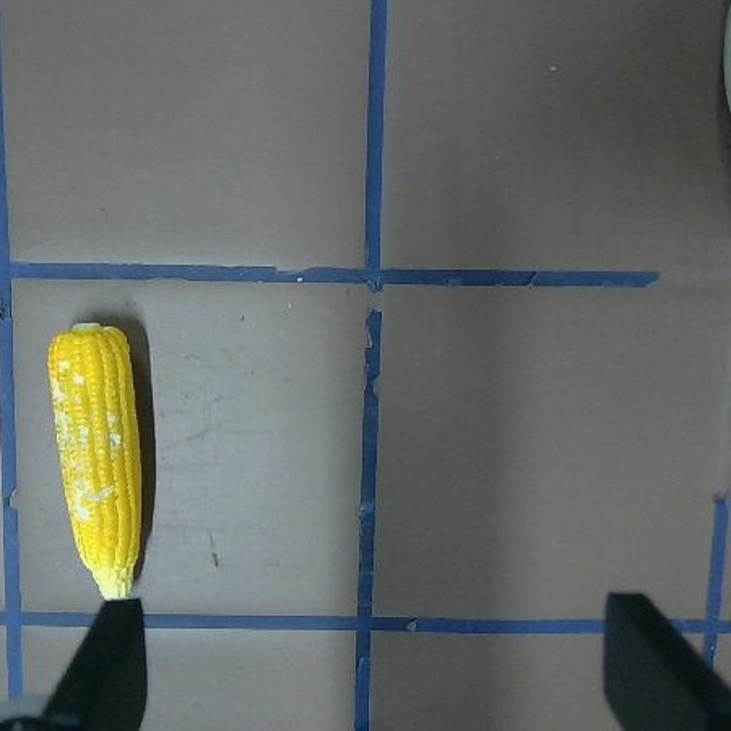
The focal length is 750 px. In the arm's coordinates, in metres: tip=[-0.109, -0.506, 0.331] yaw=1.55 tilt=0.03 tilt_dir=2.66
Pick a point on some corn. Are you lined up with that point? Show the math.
Corn: at (90, 366)
Going straight down, the gripper lands at: (325, 388)
Error right in the image ≈ -0.140 m
Error up in the image ≈ 0.022 m
Image right, in the arm's axes = (cos(yaw), sin(yaw)) = (cos(1.55), sin(1.55)) = (0.021, 1.000)
Image up, in the arm's axes = (-sin(yaw), cos(yaw)) = (-1.000, 0.021)
Move = error right × image right + error up × image up = -0.140 × (0.021, 1.000) + 0.022 × (-1.000, 0.021) = (-0.025, -0.140) m
New position = tip + move = (-0.109, -0.506) + (-0.025, -0.140) = (-0.134, -0.646) m
Distance to move = √((-0.025)² + (-0.140)²) = 0.142 m
Lined up (within 0.02 m)? 0.142 ≥ 0.02, so no
